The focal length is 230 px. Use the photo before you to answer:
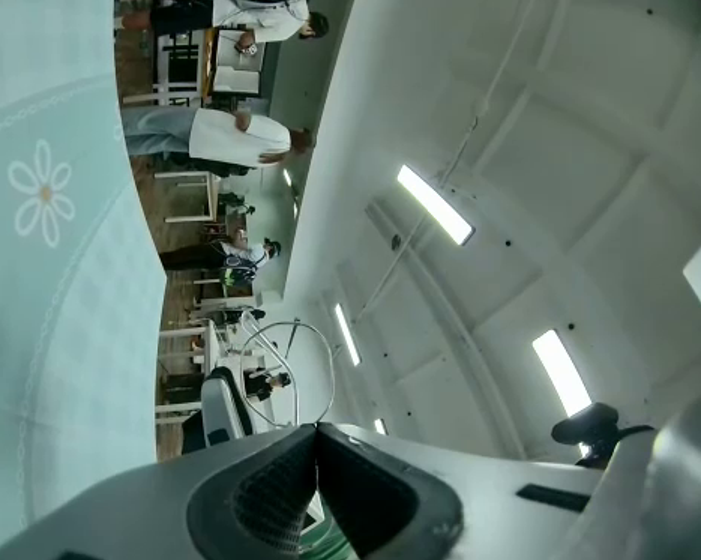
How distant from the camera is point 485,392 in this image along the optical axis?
247.6 centimetres

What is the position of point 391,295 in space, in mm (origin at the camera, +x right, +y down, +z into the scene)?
(719, 257, 4032)

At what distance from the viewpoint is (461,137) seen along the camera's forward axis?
2810 mm

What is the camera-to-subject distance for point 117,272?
0.383 meters

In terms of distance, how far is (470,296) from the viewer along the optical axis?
2818 millimetres

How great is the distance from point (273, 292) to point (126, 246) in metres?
4.797

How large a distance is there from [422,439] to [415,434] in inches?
6.73

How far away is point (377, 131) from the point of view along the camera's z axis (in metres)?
3.376

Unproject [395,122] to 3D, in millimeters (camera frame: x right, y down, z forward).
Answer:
(761, -2486, 3328)

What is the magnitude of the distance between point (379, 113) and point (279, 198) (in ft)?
10.930

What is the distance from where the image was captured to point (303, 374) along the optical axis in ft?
14.300

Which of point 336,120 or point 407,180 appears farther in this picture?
point 336,120

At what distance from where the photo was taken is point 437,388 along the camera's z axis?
3.104 meters

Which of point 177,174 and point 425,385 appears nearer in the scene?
point 177,174

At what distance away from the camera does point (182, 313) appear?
119.85 inches

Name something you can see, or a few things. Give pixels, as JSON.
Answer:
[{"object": "glasses", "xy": [285, 371]}]

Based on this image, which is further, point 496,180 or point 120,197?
point 496,180

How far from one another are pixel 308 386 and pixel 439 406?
2.561 m
